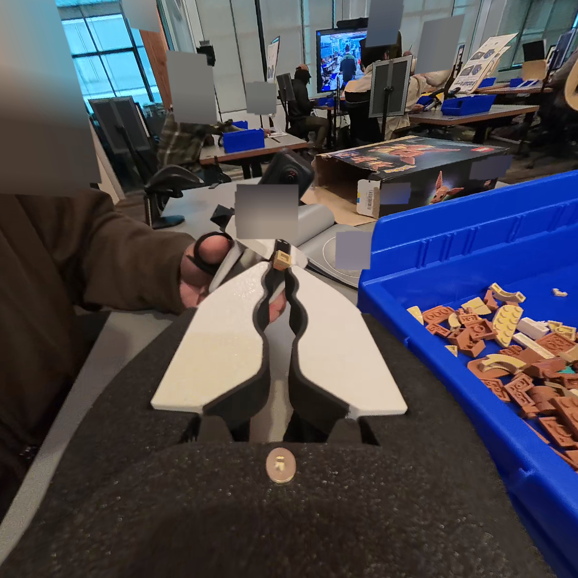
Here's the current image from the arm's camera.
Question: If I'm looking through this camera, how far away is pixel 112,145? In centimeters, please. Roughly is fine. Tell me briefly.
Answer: Seen from the camera, pixel 112,145 lies at a depth of 165 cm.

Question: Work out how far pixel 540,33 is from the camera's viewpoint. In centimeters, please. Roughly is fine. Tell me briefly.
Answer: The range from the camera to pixel 540,33 is 474 cm.

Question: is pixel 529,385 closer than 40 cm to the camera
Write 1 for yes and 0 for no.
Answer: 1

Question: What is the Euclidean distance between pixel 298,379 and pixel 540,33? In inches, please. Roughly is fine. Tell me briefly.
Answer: The distance separating pixel 298,379 and pixel 540,33 is roughly 314 in.

